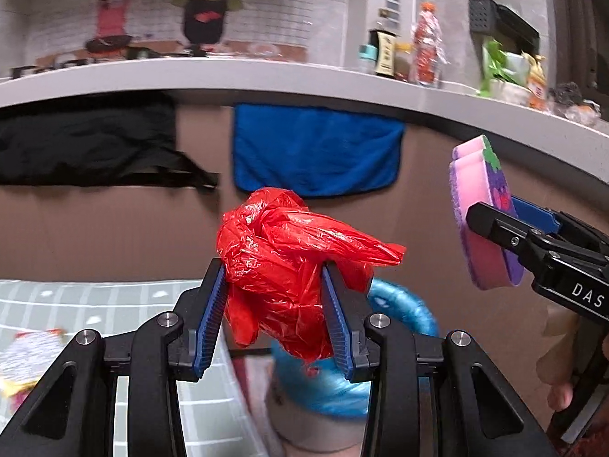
### Give your best guess for how wide the blue towel at [317, 158] is. Answer in cm. Answer in JSON.
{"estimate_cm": 17.5}

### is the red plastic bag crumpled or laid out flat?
the red plastic bag is crumpled up.

### Please tell me whether the blue bag at [404, 309] or the sponge at [473, 182] is farther from the camera. Answer in JSON.
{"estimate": "blue bag"}

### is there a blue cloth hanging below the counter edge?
yes, a blue cloth is hanging there.

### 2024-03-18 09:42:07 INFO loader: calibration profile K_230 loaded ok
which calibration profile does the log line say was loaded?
the log line says profile K_230 was loaded.

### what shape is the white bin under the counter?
round, like a cylinder

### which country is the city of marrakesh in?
morocco

### Check which of the blue towel at [317, 158] and the crumpled red plastic bag at [294, 249] is farther from the camera. Answer in JSON.
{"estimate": "blue towel"}

